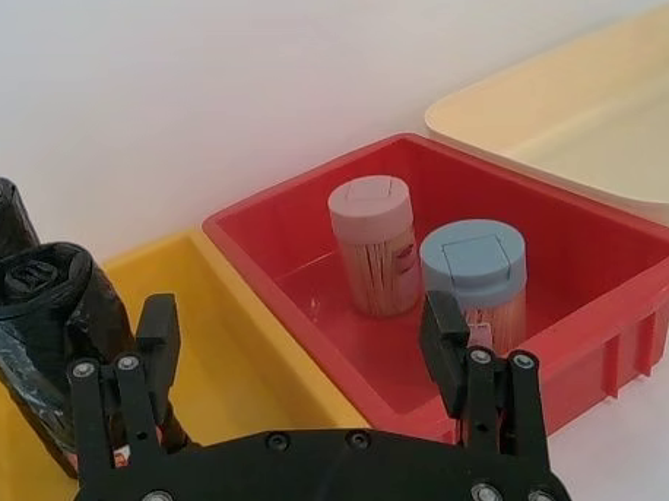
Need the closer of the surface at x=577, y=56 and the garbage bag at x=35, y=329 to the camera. garbage bag at x=35, y=329
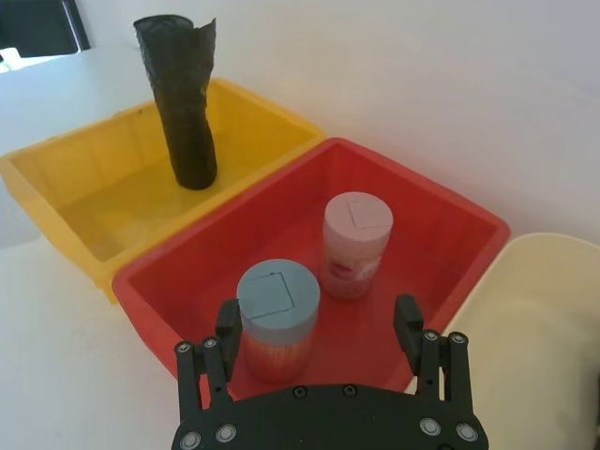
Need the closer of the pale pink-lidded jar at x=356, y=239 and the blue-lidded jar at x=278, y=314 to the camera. blue-lidded jar
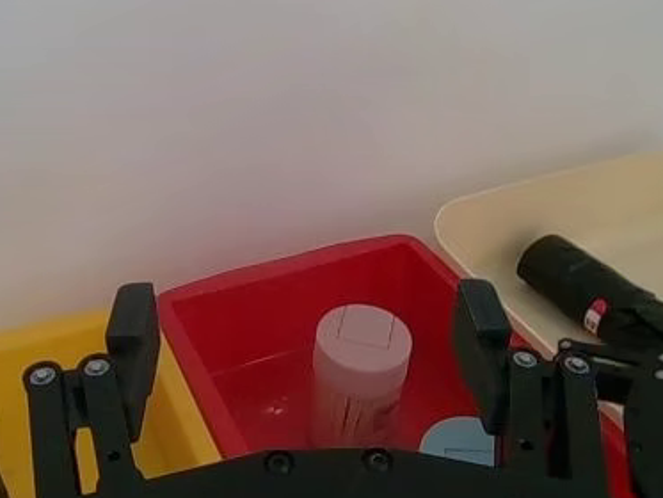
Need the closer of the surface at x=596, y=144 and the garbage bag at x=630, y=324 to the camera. garbage bag at x=630, y=324
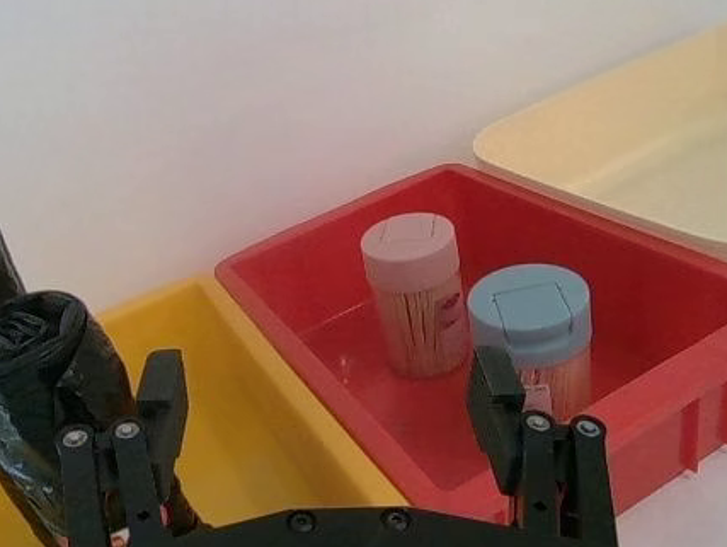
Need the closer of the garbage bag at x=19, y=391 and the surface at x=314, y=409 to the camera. garbage bag at x=19, y=391
